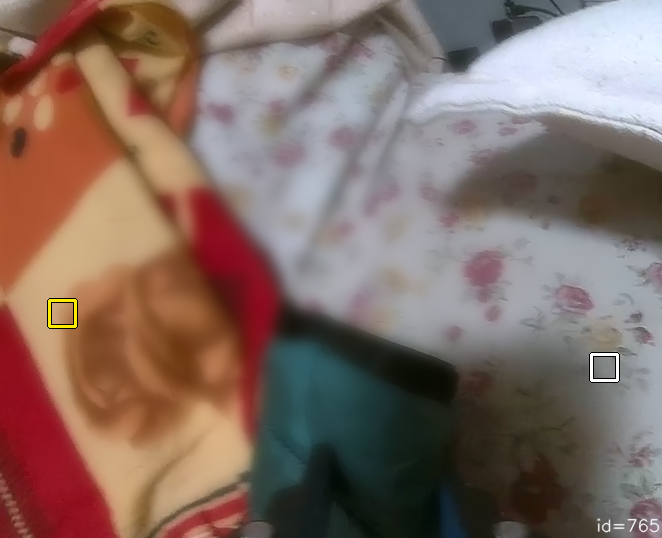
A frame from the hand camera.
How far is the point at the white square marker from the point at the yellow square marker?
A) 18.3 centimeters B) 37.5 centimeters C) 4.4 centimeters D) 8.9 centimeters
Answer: B) 37.5 centimeters
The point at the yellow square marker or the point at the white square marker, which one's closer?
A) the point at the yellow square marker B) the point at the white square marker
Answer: B) the point at the white square marker
